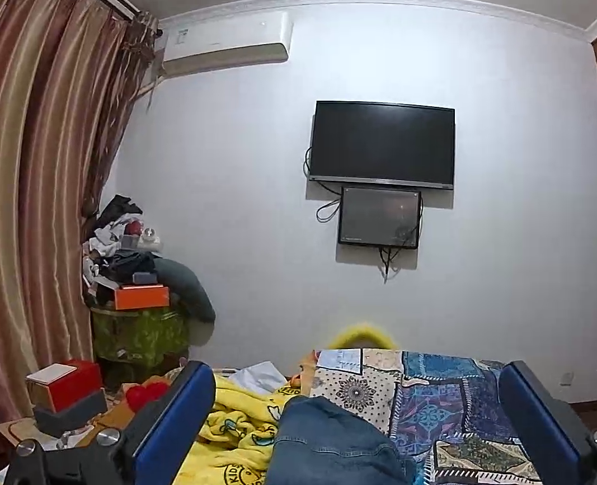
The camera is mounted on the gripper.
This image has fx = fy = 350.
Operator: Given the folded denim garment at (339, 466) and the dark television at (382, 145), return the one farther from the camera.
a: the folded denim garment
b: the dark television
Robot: b
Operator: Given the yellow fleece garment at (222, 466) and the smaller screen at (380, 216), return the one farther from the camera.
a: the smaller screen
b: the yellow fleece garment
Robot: a
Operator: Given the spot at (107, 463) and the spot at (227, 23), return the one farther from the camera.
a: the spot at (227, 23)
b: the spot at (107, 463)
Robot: a
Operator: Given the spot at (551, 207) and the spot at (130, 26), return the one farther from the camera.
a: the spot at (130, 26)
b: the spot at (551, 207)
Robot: a
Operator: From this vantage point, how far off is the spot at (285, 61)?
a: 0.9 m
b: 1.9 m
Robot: b
